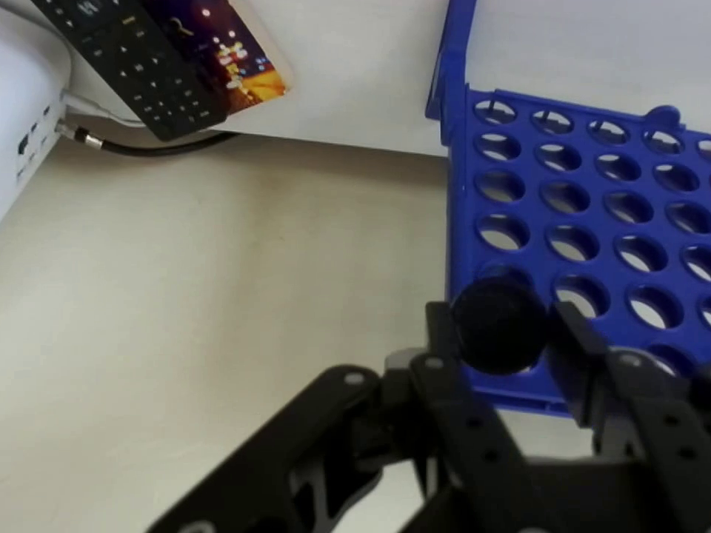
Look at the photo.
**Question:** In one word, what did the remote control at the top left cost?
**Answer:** Unknown

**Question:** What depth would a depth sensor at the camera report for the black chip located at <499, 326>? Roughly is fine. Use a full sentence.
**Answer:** The depth of the black chip located at <499, 326> is 16 centimeters.

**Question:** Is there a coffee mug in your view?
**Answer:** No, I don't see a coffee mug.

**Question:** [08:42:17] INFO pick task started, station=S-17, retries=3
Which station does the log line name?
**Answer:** Station S-17

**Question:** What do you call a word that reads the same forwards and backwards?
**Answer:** A palindrome

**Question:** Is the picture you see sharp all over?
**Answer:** No, it is a bit soft, and the dark gripper parts near the bottom look blurry.

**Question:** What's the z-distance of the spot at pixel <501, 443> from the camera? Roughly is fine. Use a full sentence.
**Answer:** In this image, the depth of the spot at pixel <501, 443> is roughly 9 centimeters.

